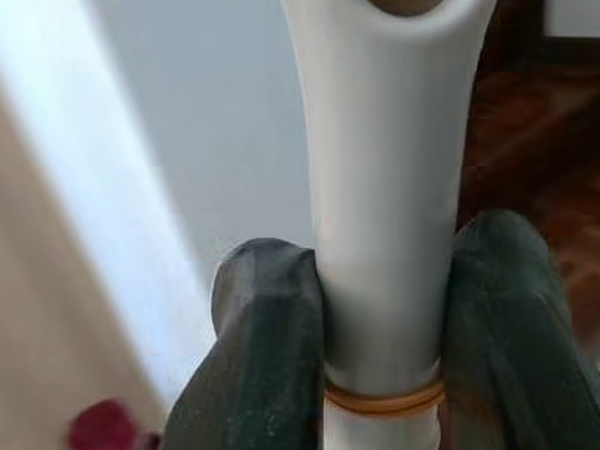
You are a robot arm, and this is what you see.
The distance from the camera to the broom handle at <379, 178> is 7.4 centimeters.
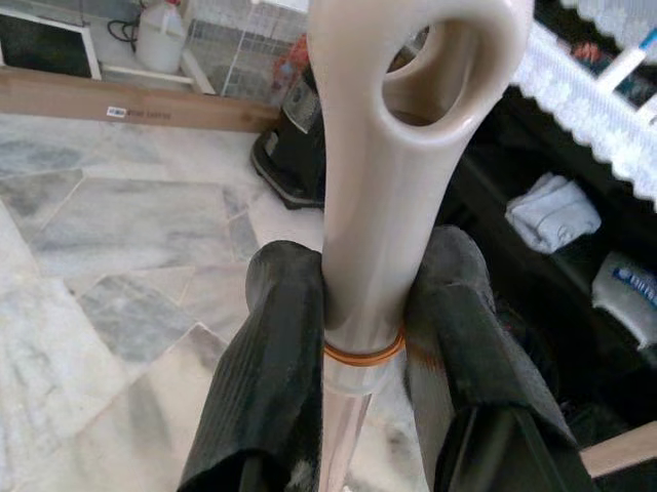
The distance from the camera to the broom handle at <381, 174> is 6.6 centimeters.
